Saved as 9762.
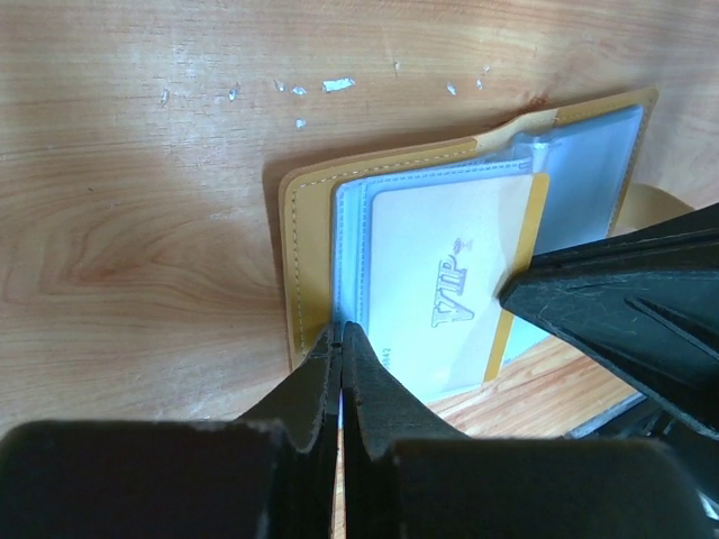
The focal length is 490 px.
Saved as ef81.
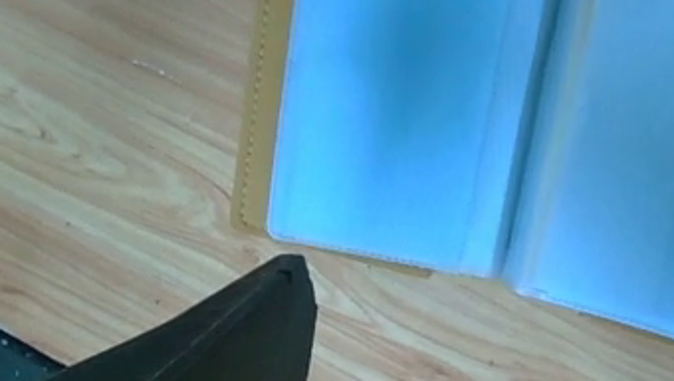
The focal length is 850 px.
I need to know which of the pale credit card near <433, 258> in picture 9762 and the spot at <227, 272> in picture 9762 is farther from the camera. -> The pale credit card near <433, 258> in picture 9762
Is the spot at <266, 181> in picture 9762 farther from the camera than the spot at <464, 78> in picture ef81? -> Nope
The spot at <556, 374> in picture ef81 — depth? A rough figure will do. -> ~9 inches
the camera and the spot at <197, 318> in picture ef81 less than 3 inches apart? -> Nope
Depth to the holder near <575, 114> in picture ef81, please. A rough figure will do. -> ~8 inches
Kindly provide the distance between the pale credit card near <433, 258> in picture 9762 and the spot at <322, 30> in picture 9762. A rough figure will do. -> ~3 inches
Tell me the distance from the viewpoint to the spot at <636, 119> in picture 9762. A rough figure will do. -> ~7 inches
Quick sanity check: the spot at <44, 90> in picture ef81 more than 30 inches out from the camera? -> Nope
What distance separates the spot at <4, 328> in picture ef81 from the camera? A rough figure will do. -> ~13 inches
